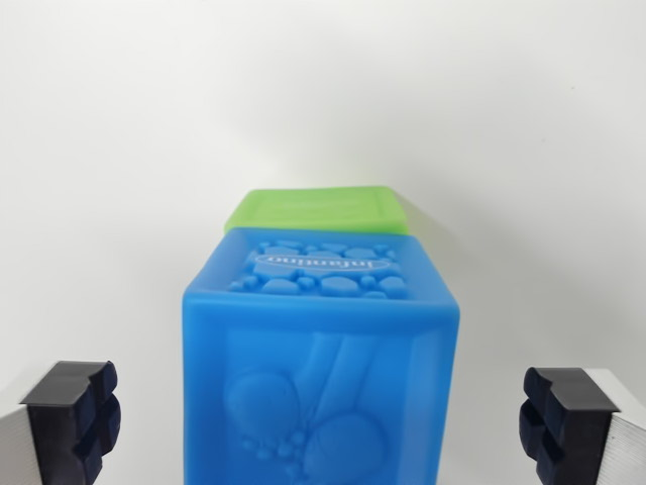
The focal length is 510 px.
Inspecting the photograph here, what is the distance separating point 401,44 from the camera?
187 millimetres

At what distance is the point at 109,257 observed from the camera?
0.209 m

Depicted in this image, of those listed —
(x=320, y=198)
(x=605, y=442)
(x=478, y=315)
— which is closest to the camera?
(x=605, y=442)

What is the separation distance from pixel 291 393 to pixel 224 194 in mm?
117

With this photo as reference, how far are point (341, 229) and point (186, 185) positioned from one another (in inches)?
3.20

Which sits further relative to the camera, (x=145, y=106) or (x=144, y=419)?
(x=144, y=419)

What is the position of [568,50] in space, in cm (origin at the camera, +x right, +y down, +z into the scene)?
(8.6, -7.1, 18.7)

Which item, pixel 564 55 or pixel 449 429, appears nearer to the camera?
pixel 564 55

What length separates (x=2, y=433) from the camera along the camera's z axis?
3.31 inches

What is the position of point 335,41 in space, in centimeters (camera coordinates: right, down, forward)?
(0.2, -7.4, 18.6)

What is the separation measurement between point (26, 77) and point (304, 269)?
0.480ft

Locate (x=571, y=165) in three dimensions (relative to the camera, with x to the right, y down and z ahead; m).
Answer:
(0.093, -0.031, 0.199)

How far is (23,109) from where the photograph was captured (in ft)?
0.630

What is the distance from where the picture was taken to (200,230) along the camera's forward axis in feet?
0.675

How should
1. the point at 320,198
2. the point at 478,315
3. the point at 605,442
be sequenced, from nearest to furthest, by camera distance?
the point at 605,442 < the point at 320,198 < the point at 478,315

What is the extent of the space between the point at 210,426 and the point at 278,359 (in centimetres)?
1.9

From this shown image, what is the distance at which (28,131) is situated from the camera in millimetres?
194

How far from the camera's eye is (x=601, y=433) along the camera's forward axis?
90 millimetres

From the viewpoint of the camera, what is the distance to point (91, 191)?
0.659ft

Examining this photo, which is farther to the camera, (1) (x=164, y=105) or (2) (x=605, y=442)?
(1) (x=164, y=105)

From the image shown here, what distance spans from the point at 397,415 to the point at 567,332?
145 mm

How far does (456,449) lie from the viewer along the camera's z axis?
235 millimetres

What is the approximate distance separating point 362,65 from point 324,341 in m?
0.124
